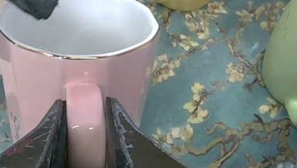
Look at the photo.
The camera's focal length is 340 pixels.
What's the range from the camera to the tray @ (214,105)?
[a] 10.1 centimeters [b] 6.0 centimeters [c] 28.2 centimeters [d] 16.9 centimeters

[c]

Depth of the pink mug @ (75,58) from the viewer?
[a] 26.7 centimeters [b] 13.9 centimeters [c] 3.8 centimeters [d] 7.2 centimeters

[b]

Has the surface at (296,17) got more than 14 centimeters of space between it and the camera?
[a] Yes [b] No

[a]

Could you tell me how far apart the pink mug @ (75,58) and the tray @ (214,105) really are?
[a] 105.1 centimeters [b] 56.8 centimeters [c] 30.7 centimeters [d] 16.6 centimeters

[d]

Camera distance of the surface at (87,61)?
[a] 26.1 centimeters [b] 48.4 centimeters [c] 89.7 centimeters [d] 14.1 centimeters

[d]

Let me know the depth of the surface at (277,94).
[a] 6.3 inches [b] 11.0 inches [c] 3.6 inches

[b]

